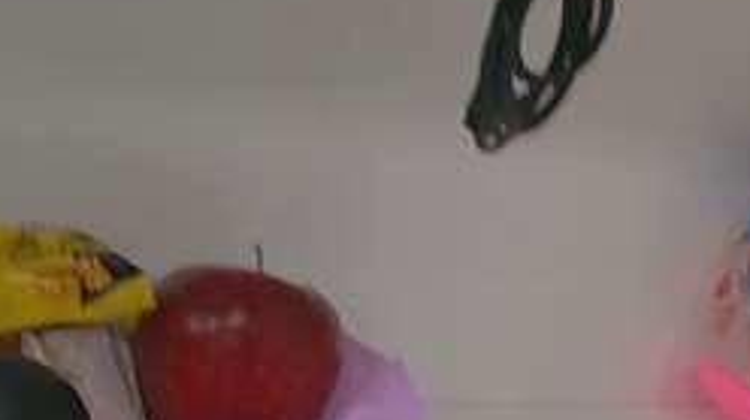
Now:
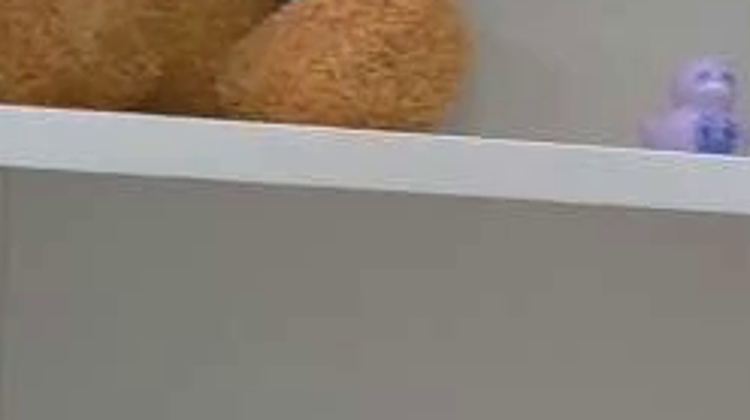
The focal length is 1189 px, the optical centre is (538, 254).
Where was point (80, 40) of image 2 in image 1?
out of view
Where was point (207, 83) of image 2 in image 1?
out of view
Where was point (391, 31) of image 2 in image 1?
out of view
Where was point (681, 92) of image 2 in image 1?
out of view
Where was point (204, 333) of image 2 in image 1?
out of view
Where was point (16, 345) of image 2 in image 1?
out of view
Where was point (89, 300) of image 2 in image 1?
out of view
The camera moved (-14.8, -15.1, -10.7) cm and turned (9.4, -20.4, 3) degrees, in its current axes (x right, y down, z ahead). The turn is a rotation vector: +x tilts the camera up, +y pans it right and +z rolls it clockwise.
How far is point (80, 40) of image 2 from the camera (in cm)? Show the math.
In image 1: out of view, so can't triangulate
Depth by eye ≈ 39.1 cm
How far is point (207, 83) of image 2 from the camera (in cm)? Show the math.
In image 1: out of view, so can't triangulate
Depth by eye ≈ 45.6 cm
